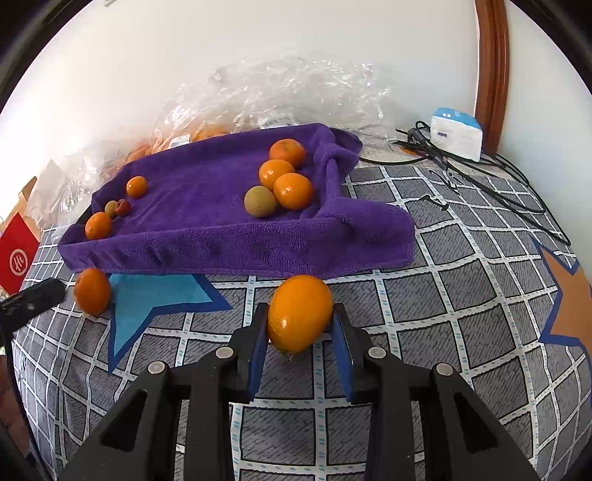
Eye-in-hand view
Pushing the yellowish fruit at pixel x=300, y=306 to the oval orange at pixel x=272, y=169 moves it, in depth from the camera, farther
To place the purple towel-lined tray at pixel x=204, y=194 at the yellowish fruit at pixel x=300, y=306, the robot would have to move it horizontally to the right in the image.
In terms of distance from the viewer, the purple towel-lined tray at pixel x=204, y=194 is, compared with the yellowish fruit at pixel x=300, y=306, farther.
Looking at the image, the yellowish fruit at pixel x=300, y=306 is positioned relative to the oval orange at pixel x=272, y=169 in this vertical direction: down.
Vertical direction of the yellowish fruit at pixel x=300, y=306 from the purple towel-lined tray at pixel x=204, y=194 in the frame: down
